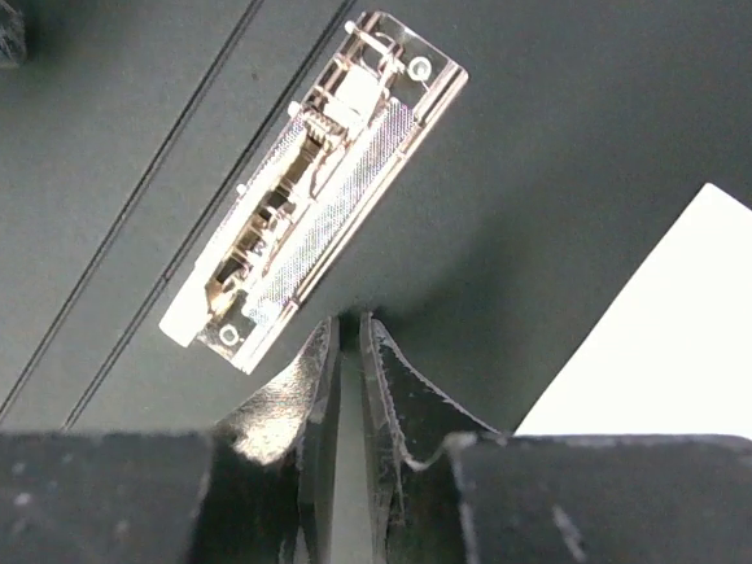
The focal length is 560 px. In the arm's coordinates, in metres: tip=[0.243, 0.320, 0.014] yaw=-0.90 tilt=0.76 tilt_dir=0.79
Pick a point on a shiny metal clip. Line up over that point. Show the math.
Shiny metal clip: at (364, 117)
Where the gripper would land: (352, 327)
Error right in the picture ≈ 0.004 m
Error up in the picture ≈ 0.056 m
Picture right, in the arm's axes = (cos(yaw), sin(yaw)) = (cos(-0.90), sin(-0.90)) = (0.622, -0.783)
Picture up, in the arm's axes = (-sin(yaw), cos(yaw)) = (0.783, 0.622)
Move = error right · picture right + error up · picture up = 0.004 · (0.622, -0.783) + 0.056 · (0.783, 0.622) = (0.046, 0.032) m
Goal = tip + move = (0.243, 0.320) + (0.046, 0.032) = (0.289, 0.352) m
Length of the move = √(0.046² + 0.032²) = 0.056 m
Lined up before moving (within 0.02 m)? 0.056 ≥ 0.02, so no
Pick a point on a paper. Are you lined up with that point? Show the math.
Paper: at (746, 344)
Where the gripper would land: (352, 327)
Error right in the picture ≈ 0.102 m
Error up in the picture ≈ 0.000 m
Picture right, in the arm's axes = (cos(yaw), sin(yaw)) = (cos(-0.90), sin(-0.90)) = (0.622, -0.783)
Picture up, in the arm's axes = (-sin(yaw), cos(yaw)) = (0.783, 0.622)
Move = error right · picture right + error up · picture up = 0.102 · (0.622, -0.783) + 0.000 · (0.783, 0.622) = (0.063, -0.080) m
Goal = tip + move = (0.243, 0.320) + (0.063, -0.080) = (0.306, 0.240) m
Length of the move = √(0.063² + (-0.080)²) = 0.102 m
Lined up (within 0.02 m)? 0.102 ≥ 0.02, so no
